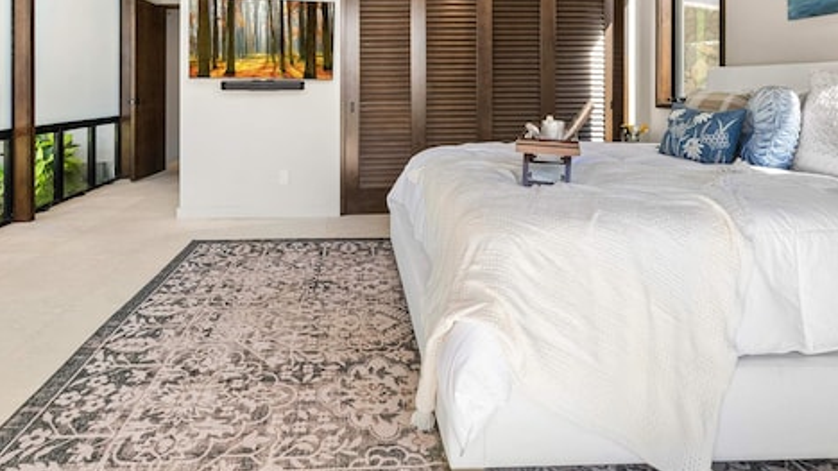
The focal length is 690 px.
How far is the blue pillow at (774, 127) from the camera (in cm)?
296.7
